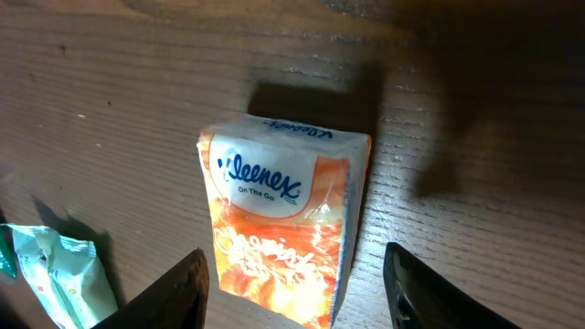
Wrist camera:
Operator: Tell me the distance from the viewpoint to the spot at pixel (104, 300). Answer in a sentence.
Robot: The camera is 22.0 centimetres from the spot at pixel (104, 300).
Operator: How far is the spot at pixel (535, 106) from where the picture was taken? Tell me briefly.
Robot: About 8.2 centimetres from the camera.
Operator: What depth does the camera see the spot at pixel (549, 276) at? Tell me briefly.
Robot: Around 9.8 centimetres.
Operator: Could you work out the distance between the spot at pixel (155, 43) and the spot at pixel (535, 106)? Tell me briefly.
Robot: approx 13.7 centimetres
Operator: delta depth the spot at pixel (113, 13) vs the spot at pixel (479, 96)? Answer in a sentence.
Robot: The spot at pixel (113, 13) sits 4.1 centimetres further back.
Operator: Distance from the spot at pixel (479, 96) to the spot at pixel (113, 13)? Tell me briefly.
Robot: approx 14.6 centimetres
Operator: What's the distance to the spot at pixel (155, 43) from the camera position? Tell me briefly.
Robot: Close to 12.5 centimetres.
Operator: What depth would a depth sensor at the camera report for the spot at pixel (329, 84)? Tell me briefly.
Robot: 10.3 centimetres, roughly.
